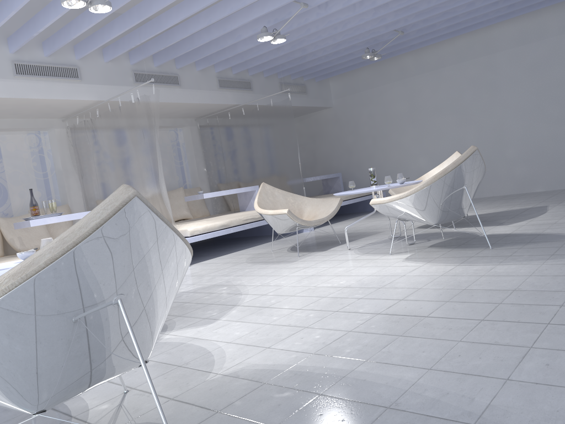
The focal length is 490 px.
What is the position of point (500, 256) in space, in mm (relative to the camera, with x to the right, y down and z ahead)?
(1441, 294, 3239)

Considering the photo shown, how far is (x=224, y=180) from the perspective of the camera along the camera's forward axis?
7.74m

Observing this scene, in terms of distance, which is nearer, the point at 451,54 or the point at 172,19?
the point at 172,19

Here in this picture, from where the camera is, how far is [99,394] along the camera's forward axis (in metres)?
1.92

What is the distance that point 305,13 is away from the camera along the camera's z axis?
5515 millimetres

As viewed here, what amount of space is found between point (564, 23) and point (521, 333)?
254 inches

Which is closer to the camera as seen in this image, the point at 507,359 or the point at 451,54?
the point at 507,359

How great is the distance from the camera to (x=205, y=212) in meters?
7.78

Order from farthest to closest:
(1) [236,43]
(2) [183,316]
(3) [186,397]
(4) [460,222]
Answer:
(1) [236,43] → (4) [460,222] → (2) [183,316] → (3) [186,397]

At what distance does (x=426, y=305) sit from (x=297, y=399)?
41.9 inches

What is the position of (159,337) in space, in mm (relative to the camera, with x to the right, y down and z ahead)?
(-655, 667, 2613)

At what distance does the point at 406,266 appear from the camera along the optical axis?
341cm

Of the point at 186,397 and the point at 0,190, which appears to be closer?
the point at 186,397

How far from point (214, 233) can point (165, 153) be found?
110 inches

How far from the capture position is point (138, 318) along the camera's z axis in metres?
1.39

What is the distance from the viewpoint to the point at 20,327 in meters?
1.12

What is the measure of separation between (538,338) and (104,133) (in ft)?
16.8

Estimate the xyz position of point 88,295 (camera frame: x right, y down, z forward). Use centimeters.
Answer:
(-48, 21, 120)

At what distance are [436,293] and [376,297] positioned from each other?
0.32 metres

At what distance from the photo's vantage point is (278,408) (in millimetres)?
1549

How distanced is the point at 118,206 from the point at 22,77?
15.4ft

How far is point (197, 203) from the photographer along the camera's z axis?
770 cm

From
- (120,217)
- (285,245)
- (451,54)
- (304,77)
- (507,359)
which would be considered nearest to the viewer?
(120,217)
